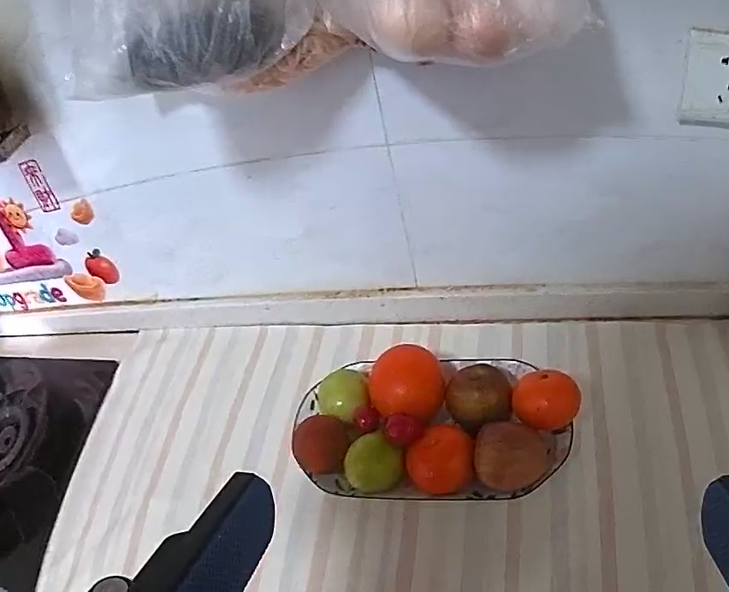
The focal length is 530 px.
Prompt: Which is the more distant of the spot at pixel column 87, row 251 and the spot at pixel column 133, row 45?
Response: The spot at pixel column 87, row 251.

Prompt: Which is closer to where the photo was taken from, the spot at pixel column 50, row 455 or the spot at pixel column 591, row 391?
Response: The spot at pixel column 591, row 391 is closer to the camera.

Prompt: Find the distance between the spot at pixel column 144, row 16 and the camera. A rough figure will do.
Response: Looks like 300 millimeters.

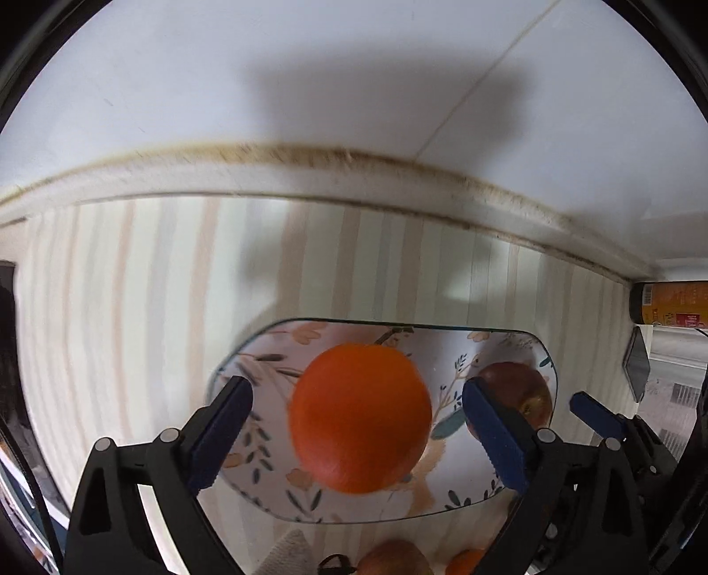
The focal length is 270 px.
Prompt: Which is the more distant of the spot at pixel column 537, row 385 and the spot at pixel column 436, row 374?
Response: The spot at pixel column 436, row 374.

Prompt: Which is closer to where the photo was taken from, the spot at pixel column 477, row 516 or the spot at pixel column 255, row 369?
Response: The spot at pixel column 255, row 369 is closer to the camera.

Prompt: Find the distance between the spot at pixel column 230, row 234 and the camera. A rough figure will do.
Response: Looks like 168 millimeters.

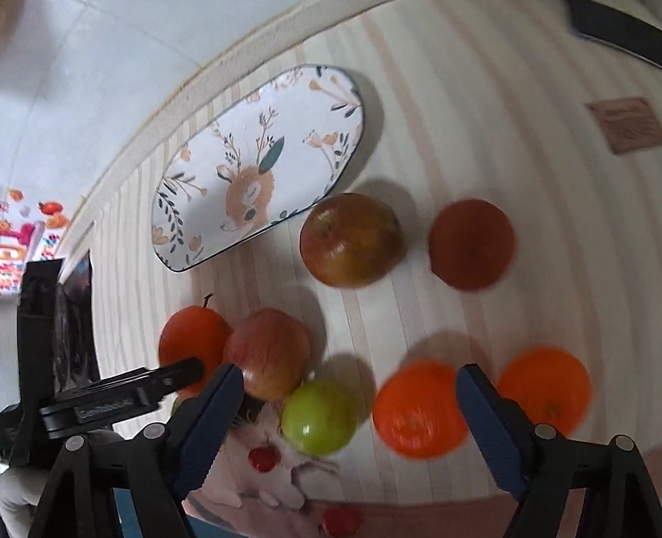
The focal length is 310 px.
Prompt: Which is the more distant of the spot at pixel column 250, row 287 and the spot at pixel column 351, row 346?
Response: The spot at pixel column 250, row 287.

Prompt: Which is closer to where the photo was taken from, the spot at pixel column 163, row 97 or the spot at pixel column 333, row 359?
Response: The spot at pixel column 333, row 359 is closer to the camera.

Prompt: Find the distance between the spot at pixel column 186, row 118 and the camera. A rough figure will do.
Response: Looks like 372 millimeters.

